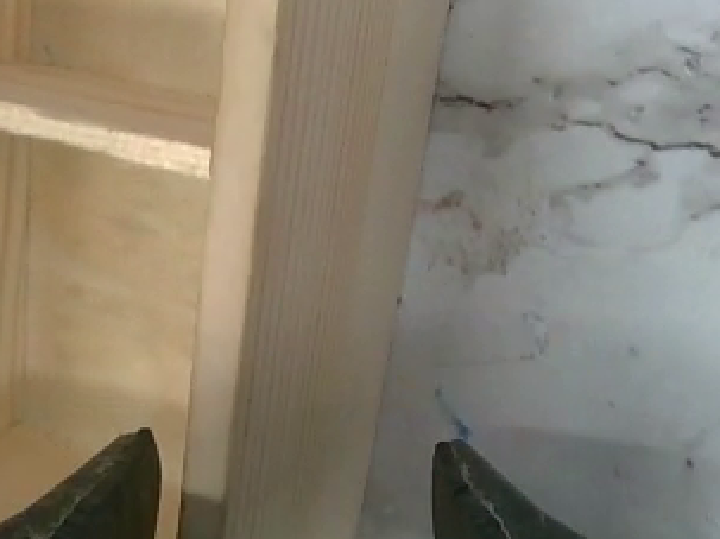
- How much farther than the surface at (267, 165) is the surface at (360, 331) from the camera? No need to be exact. Tell me briefly.
- by 0.04 m
- which one is more distant the surface at (279, 108) or the surface at (286, 438)
Answer in a sentence.
- The surface at (286, 438) is the more distant one.
- hey which is further back, the surface at (100, 333) or the surface at (314, 366)
Tell me briefly.
- the surface at (100, 333)
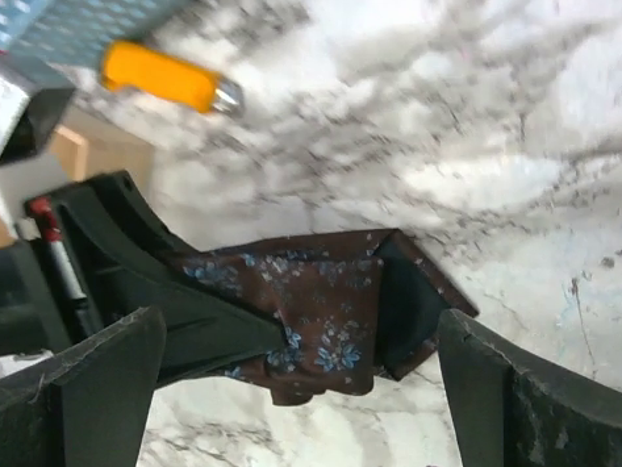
- How much farther than the surface at (94, 208) is the surface at (234, 147) from the camera? No need to be exact. Tell me briefly.
- by 0.11 m
- which one is more distant the surface at (370, 13) or the surface at (597, 205)
Answer in a sentence.
- The surface at (370, 13) is the more distant one.
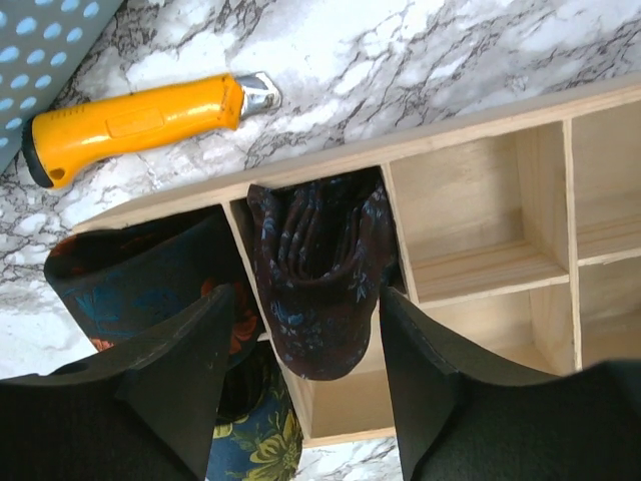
- How much farther than the surface at (138, 393) is the surface at (395, 155) from the camera? No need to be exact. Tell me briefly.
- by 0.10 m
- which one is more distant the surface at (218, 315) or the surface at (209, 97)
Answer in a sentence.
- The surface at (209, 97) is the more distant one.
